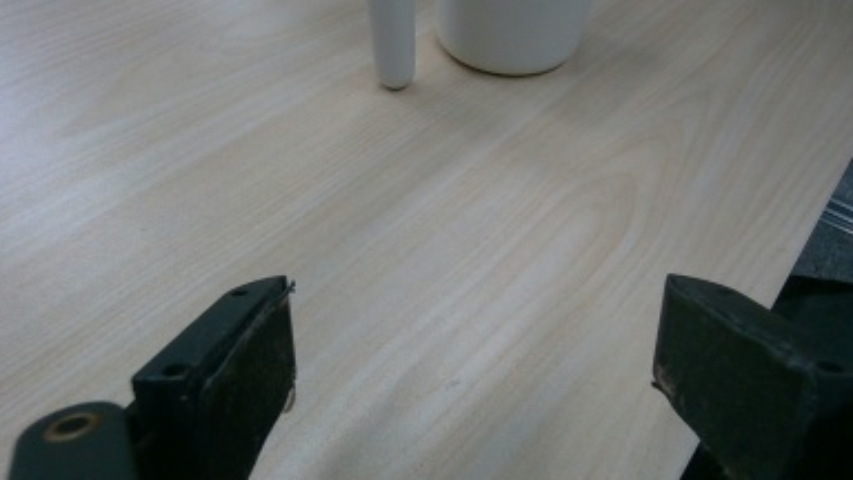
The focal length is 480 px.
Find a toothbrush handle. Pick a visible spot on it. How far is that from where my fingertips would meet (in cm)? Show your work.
Where the fingertips would meet: at (478, 298), depth ≈ 11.4 cm
Toothbrush handle: at (387, 23), depth ≈ 18.7 cm
Forward = object depth - fingertip depth = 18.7 - 11.4 = 7.3 cm
Right of the fingertips ≈ -2.9 cm
Down from the fingertips ≈ -10.3 cm
Total distance = √(forward² + right² + down²) = √(7.3² + (-2.9)² + (-10.3)²) = 13.0 cm
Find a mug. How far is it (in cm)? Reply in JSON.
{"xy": [514, 38], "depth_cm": 20.4}
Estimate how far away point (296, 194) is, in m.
0.176
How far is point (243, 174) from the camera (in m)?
0.181
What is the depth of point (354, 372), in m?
0.136
